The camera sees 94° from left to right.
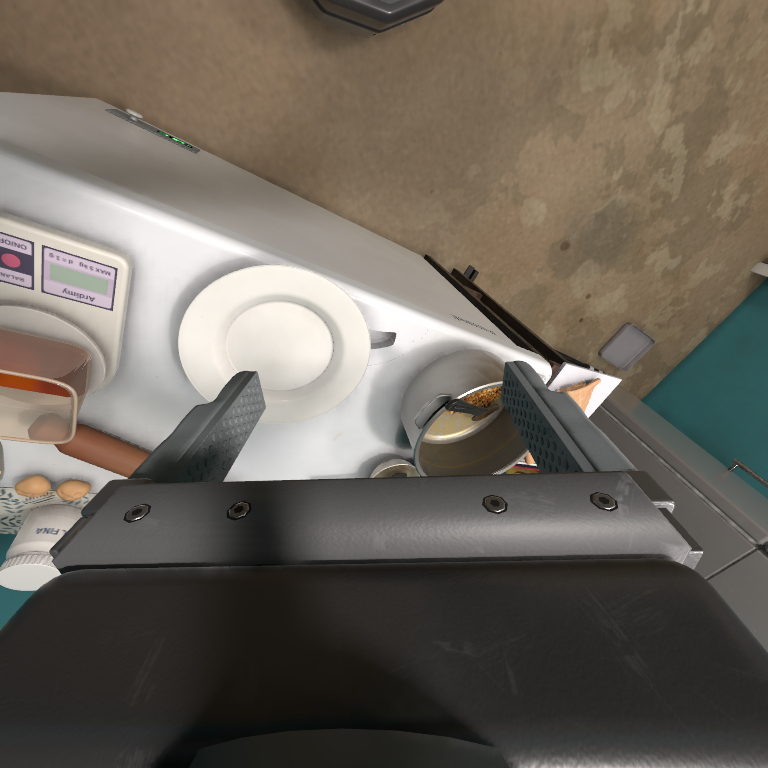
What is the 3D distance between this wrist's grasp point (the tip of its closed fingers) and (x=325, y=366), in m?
0.423

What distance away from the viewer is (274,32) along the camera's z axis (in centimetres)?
93.3

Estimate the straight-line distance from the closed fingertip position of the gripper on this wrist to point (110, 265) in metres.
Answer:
0.407

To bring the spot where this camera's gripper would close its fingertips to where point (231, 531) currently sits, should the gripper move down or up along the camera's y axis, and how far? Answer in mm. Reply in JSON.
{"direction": "down", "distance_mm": 27}

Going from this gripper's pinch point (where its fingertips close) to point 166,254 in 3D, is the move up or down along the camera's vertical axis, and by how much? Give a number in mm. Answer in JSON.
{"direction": "up", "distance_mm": 157}

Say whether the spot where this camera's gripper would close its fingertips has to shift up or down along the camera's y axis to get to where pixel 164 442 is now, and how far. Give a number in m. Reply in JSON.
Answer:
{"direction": "down", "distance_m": 0.018}

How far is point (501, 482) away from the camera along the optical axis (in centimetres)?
7.4

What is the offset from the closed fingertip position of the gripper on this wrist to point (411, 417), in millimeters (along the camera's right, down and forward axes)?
(49, 58, 451)

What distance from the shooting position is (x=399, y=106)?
1098mm

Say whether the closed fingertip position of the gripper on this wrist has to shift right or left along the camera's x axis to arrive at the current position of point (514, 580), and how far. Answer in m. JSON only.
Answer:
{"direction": "right", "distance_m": 0.021}

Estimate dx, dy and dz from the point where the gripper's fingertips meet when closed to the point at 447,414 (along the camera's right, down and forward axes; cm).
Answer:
(13.1, 6.2, 56.0)

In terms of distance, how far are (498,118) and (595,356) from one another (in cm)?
139.7

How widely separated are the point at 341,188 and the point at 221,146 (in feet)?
1.214

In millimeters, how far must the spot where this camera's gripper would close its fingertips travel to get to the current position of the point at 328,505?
97

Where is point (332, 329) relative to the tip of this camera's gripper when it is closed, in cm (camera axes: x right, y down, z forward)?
(-7.6, -8.3, 37.0)

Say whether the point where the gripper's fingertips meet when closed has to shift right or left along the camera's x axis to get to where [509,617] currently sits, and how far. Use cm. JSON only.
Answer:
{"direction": "right", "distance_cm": 1.9}

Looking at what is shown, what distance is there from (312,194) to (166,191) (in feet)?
2.368

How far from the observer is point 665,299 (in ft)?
6.254

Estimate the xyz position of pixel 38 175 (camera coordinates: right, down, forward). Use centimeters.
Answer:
(-35.1, -21.2, 35.9)

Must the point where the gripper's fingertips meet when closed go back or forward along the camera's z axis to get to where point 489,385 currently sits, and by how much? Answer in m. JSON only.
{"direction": "forward", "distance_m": 0.371}
